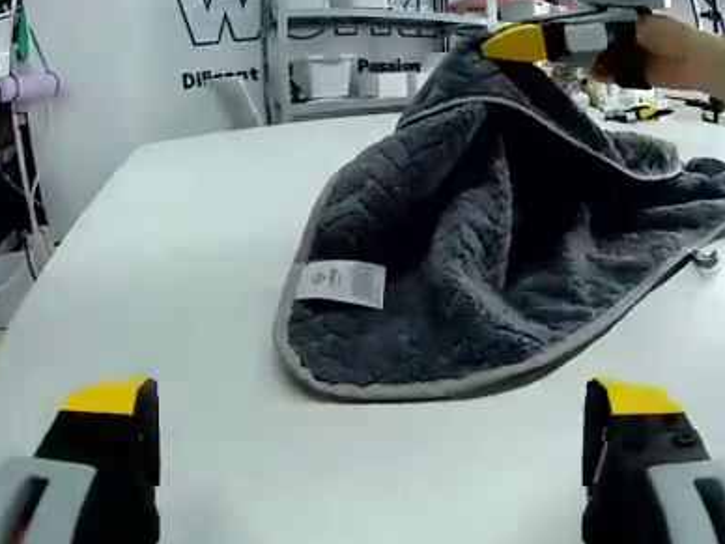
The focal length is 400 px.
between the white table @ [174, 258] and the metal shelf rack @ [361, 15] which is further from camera It would be the metal shelf rack.
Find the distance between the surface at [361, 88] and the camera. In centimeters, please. 246.1 cm from the camera.
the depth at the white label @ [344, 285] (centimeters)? 21.7 cm, roughly.
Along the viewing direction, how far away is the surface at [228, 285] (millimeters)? 278 mm from the camera.
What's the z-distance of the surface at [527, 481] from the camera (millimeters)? It's 129 mm away.
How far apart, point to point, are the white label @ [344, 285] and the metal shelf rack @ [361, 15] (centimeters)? Roughly 218.9 cm in a straight line.
